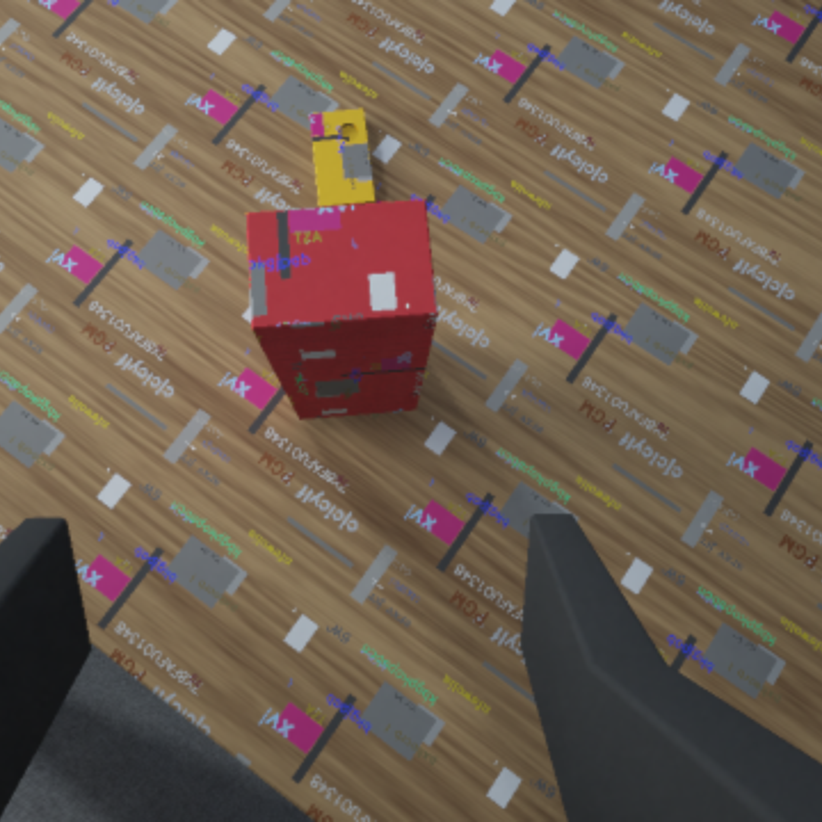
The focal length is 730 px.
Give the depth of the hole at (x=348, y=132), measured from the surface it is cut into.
0.004 metres

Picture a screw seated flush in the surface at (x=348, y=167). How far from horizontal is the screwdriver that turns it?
90°

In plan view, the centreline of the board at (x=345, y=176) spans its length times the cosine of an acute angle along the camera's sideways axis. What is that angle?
83°

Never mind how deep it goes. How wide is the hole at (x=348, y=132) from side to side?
0.015 metres

